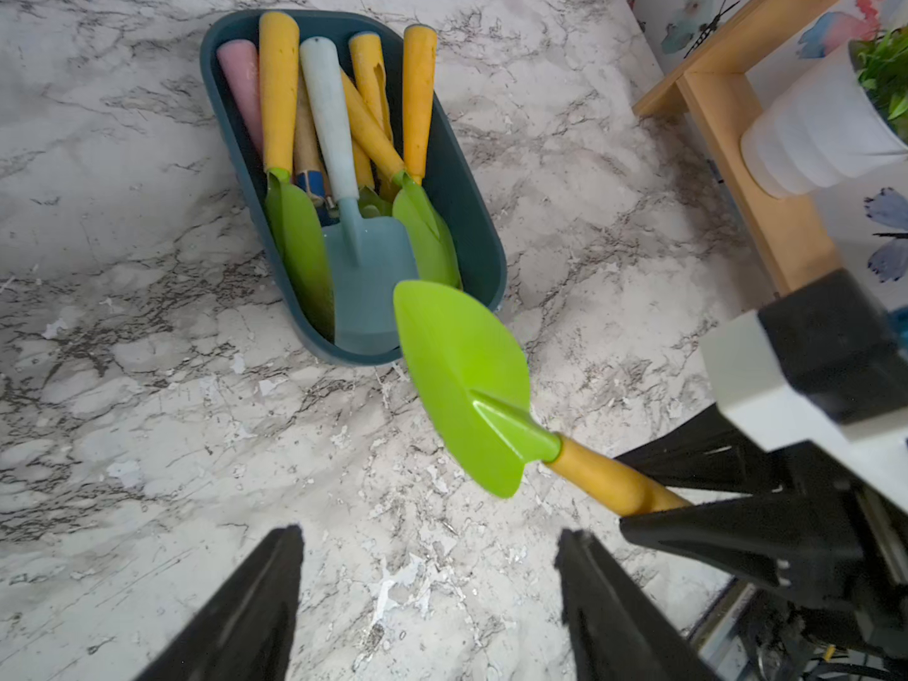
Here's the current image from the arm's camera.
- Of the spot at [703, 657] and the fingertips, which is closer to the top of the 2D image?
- the fingertips
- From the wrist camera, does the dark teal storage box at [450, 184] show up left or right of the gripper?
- right
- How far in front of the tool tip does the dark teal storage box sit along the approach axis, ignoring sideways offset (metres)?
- about 0.291 m
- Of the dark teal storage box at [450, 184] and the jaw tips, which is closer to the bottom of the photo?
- the jaw tips
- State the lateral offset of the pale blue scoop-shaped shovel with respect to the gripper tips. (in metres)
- left: 0.039 m
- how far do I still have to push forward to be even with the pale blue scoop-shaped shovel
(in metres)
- about 0.210 m
